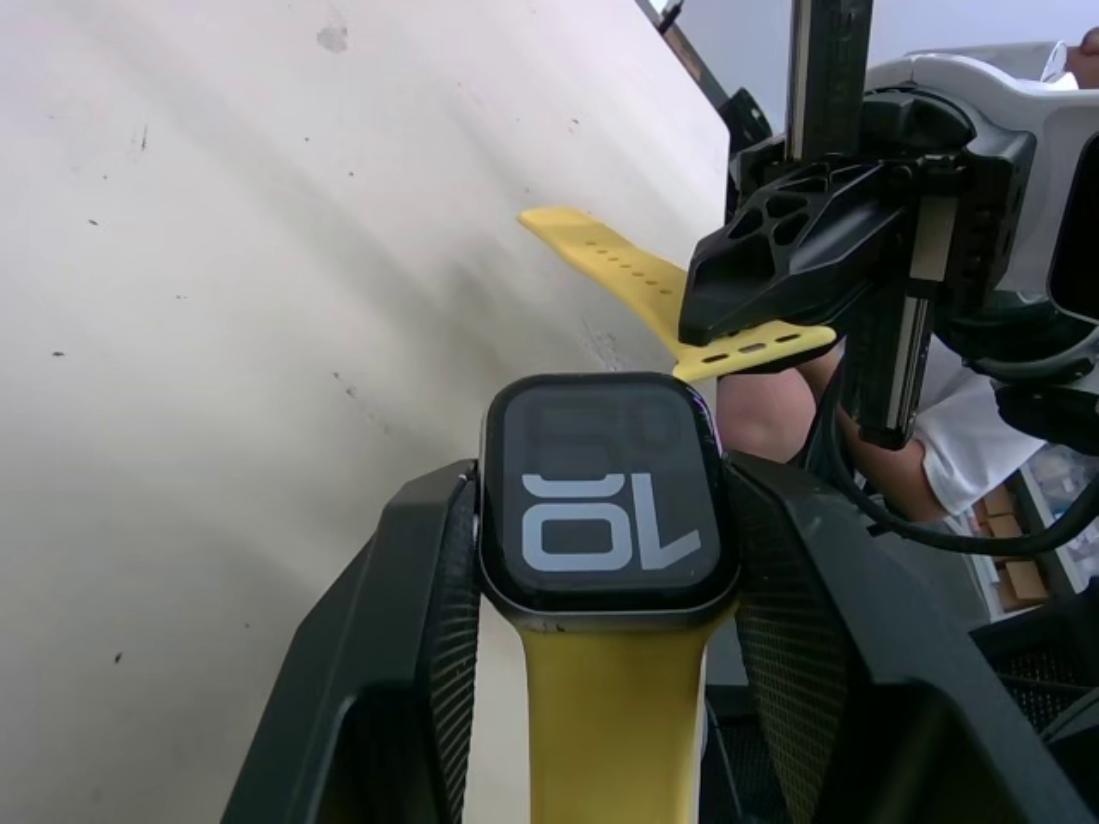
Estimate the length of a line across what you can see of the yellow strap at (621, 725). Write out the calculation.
Physical size ≈ 2.2 cm
Edge pixels: (531, 729), (696, 723)
Apparent size = √((696 - 531)² + (729 - 723)²) = 165 px
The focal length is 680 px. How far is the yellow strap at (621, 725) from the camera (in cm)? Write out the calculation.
Distance from the camera = focal length × physical size / apparent size = 680 × 2.2 / 165 = 9.1 cm
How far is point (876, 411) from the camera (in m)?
0.19
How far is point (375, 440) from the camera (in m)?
0.15
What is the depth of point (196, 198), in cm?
14.4
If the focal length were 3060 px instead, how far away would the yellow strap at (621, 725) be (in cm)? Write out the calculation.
Distance from the camera = focal length × physical size / apparent size = 3060 × 2.2 / 165 = 40.8 cm
